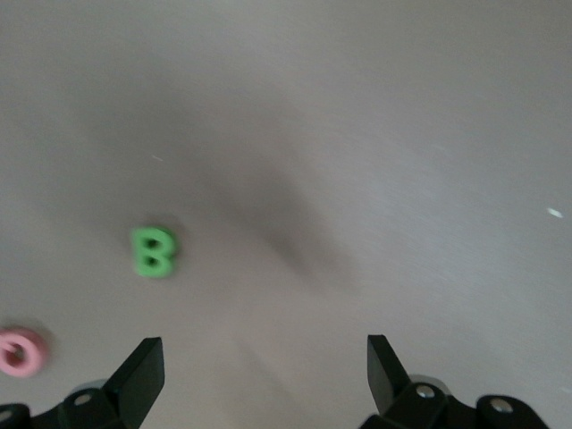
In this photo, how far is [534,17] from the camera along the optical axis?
19.1 centimetres

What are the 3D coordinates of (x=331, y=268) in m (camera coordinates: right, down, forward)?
(0.028, 0.034, 0.222)

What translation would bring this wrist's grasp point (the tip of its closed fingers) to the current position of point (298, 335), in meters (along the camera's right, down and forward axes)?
(0.017, 0.020, 0.067)

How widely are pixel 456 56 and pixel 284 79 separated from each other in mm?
100

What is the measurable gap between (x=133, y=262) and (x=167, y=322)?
1.84 inches

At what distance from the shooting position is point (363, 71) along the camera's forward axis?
0.20 m

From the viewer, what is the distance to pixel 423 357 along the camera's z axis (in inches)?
9.01

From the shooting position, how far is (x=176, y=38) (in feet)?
0.67

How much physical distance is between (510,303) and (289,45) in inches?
8.33

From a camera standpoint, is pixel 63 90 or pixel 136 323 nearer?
pixel 63 90

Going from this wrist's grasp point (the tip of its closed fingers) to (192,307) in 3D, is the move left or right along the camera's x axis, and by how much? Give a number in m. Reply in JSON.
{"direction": "left", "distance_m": 0.053}

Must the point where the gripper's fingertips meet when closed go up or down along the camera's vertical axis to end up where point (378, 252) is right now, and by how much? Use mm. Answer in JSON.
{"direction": "up", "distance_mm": 37}

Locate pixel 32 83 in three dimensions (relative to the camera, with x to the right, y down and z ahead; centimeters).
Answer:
(-15.8, -8.2, 21.3)

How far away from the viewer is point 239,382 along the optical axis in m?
0.24

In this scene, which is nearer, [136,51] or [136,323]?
[136,51]

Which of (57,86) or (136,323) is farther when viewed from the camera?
(136,323)

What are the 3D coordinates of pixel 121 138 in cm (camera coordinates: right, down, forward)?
(-10.4, -4.9, 21.5)

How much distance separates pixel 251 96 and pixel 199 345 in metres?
0.17

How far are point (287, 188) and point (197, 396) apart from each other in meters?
0.16

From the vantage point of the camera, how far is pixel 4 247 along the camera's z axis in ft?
0.76

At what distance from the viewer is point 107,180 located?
220 millimetres

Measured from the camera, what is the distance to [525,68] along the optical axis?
0.643 ft

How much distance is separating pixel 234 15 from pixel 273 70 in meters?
0.04

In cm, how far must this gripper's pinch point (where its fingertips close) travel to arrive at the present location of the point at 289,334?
7.1

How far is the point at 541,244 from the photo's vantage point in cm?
21.2
